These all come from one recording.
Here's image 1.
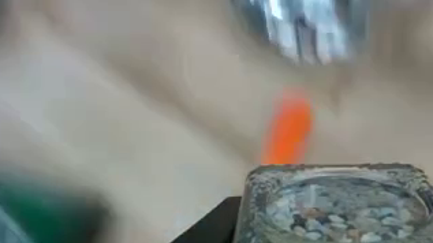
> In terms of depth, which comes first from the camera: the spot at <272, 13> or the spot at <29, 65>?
the spot at <272, 13>
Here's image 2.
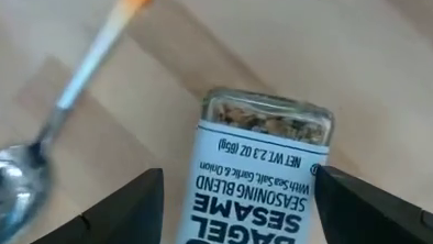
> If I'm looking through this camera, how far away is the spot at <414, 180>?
roughly 148 millimeters
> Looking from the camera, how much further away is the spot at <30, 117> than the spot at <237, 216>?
roughly 48 millimeters
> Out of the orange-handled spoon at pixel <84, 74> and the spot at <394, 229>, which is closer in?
the spot at <394, 229>
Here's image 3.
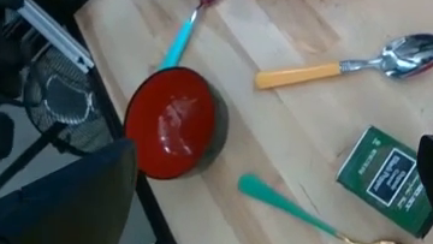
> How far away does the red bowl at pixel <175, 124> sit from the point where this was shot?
roughly 427 millimeters
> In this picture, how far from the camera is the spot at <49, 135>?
roughly 1245 millimeters
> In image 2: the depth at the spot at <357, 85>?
roughly 145 millimeters
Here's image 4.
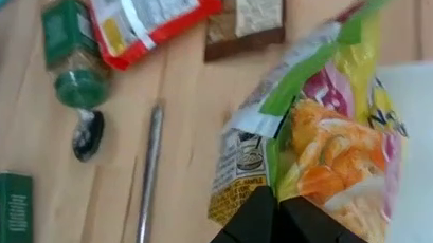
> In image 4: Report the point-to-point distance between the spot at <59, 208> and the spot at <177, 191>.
roughly 126 millimeters
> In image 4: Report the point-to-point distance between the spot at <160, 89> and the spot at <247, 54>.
roughly 86 millimeters
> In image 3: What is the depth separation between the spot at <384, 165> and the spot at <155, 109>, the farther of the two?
roughly 112 millimeters
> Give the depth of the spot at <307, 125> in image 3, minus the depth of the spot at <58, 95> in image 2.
230 millimeters
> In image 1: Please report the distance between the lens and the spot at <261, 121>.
roughly 206 millimeters
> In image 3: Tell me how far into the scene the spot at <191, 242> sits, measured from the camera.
roughly 431 millimeters
